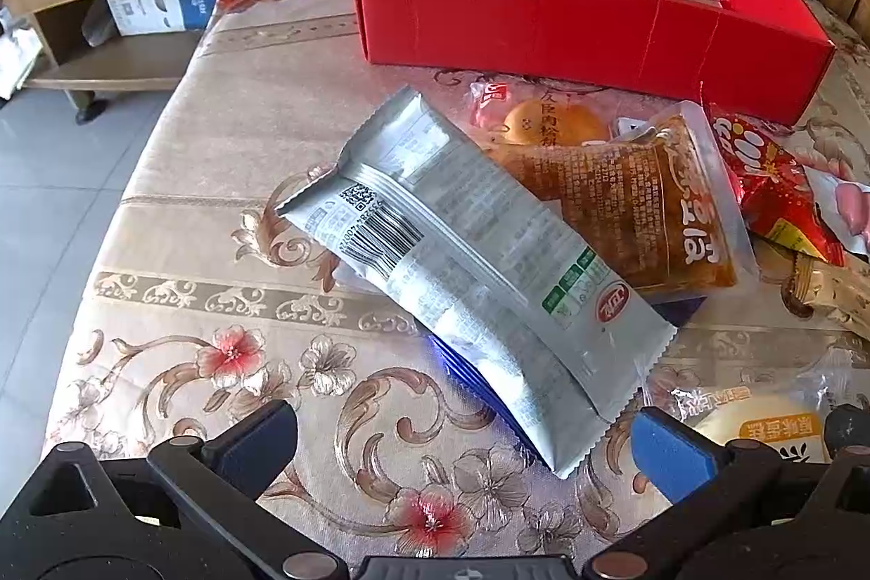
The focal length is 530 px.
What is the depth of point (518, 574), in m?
0.06
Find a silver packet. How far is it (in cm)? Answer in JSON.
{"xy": [469, 273], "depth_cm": 17.0}
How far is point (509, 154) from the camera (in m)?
0.20
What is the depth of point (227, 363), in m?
0.20
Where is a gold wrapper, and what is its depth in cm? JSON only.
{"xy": [849, 301], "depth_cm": 21.0}
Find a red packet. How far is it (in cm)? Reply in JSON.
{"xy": [771, 181], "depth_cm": 21.3}
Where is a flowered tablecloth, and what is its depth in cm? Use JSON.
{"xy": [202, 266], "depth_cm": 22.3}
